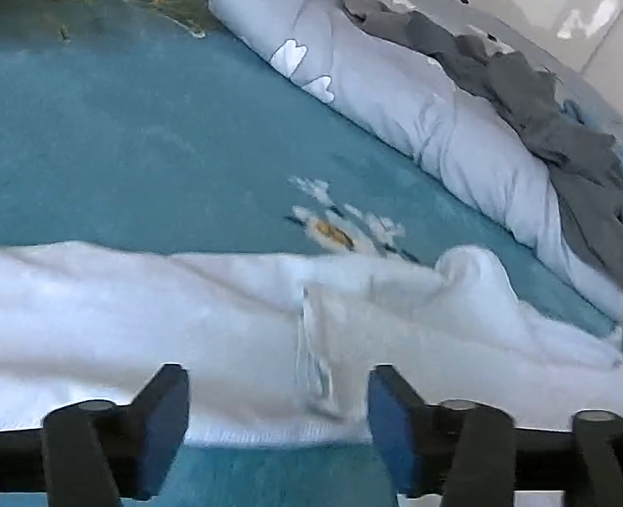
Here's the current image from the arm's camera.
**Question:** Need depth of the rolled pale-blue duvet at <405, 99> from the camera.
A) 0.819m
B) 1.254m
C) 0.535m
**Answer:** C) 0.535m

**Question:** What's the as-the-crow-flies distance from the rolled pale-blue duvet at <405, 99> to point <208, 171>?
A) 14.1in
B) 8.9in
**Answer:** B) 8.9in

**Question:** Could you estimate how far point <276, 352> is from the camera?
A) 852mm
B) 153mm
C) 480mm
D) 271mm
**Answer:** D) 271mm

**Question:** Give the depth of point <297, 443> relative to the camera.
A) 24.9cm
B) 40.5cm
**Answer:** A) 24.9cm

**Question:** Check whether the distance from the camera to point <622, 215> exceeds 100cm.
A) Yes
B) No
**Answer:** B) No

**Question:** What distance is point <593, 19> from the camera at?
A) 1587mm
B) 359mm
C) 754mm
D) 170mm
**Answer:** A) 1587mm

